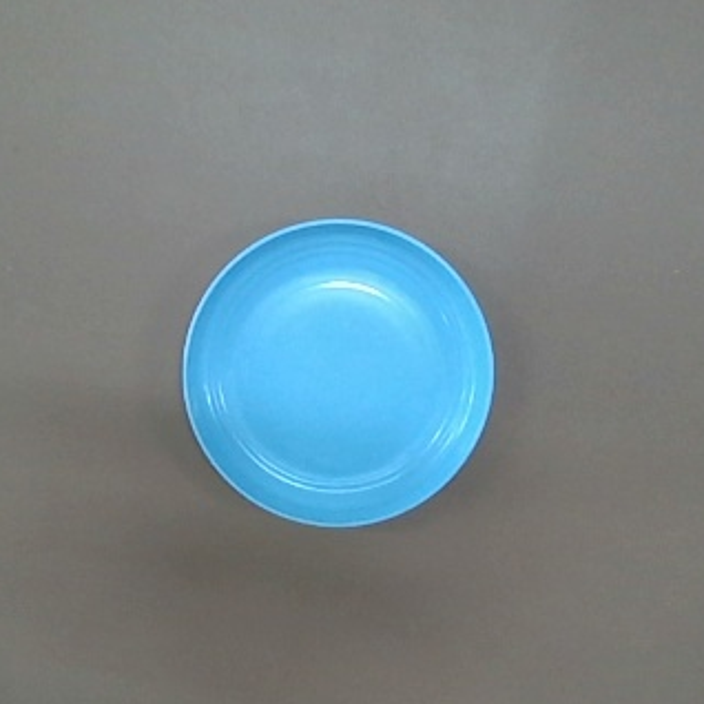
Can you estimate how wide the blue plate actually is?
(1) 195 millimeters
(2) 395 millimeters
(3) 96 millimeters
1
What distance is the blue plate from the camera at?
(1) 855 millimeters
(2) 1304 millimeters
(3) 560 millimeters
3
